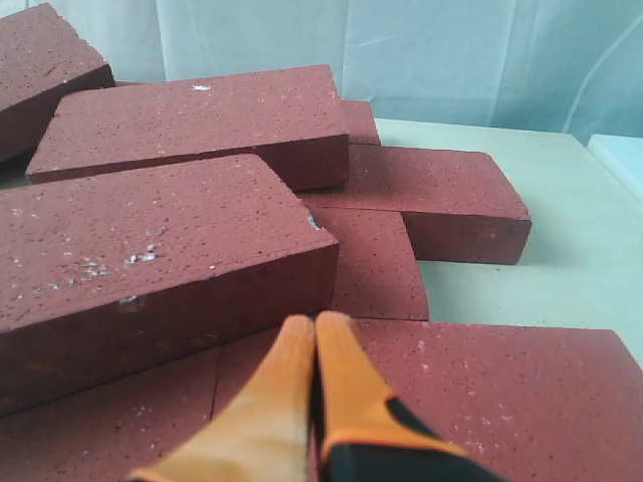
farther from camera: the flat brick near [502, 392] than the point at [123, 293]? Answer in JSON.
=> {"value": true}
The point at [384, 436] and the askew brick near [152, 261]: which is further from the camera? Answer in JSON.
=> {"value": "askew brick near [152, 261]"}
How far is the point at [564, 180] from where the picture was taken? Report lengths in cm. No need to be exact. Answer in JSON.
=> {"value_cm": 58}
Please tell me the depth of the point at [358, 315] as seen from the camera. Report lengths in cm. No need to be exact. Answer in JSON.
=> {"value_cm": 30}
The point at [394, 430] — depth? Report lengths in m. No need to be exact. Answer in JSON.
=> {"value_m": 0.07}
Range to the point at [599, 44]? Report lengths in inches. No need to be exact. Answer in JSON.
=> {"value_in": 27}
